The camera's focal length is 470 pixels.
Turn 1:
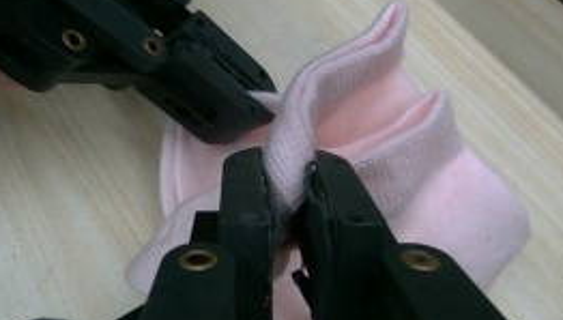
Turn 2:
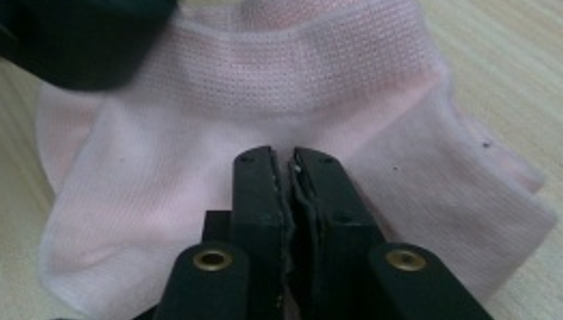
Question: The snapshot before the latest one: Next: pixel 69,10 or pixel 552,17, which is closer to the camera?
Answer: pixel 69,10

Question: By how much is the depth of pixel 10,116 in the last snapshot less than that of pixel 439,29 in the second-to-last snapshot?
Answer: 50 millimeters

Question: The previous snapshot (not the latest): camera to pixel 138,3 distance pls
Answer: 132 millimeters

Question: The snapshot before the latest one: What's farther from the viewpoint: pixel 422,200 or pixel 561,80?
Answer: pixel 561,80

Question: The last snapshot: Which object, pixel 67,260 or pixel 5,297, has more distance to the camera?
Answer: pixel 5,297

